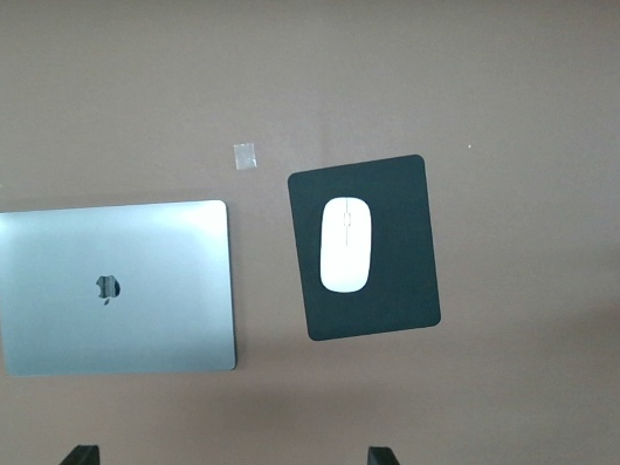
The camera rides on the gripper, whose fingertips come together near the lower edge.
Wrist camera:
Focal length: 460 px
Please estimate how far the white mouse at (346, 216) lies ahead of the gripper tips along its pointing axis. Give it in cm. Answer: 39.4 centimetres.
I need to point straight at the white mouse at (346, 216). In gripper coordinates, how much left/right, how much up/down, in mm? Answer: Right by 110 millimetres, up by 113 millimetres.
